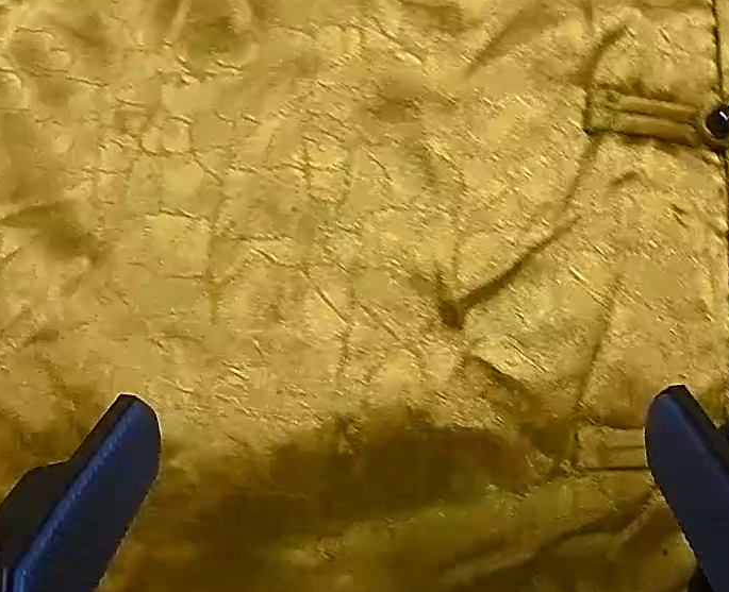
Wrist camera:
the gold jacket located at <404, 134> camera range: 18 cm
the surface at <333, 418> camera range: 18 cm
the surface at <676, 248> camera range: 17 cm
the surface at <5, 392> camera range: 18 cm
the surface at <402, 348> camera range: 18 cm
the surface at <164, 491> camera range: 17 cm
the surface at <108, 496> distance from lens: 10 cm
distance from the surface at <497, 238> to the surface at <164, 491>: 12 cm
